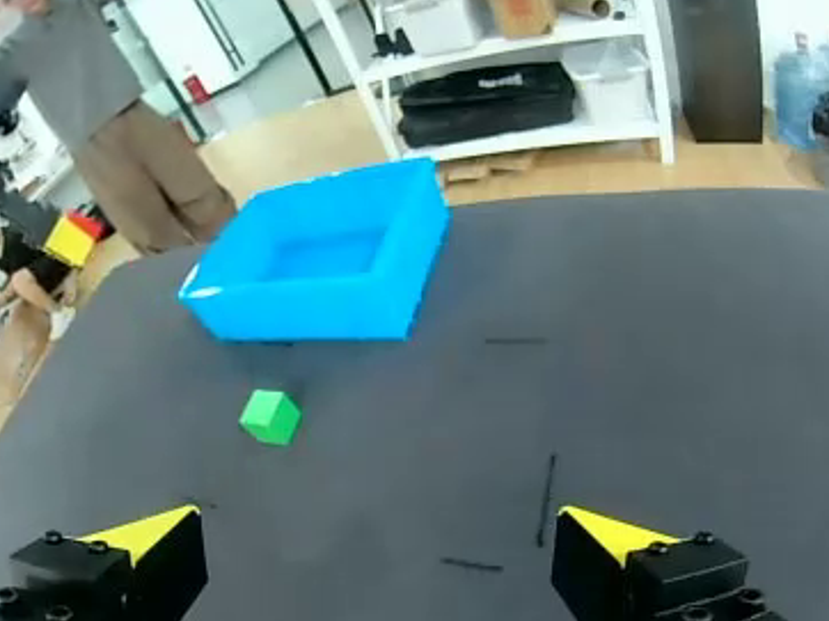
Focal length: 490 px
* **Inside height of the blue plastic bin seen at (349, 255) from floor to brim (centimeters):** 7.0
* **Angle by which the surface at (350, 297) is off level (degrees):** 88
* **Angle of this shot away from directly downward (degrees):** 49
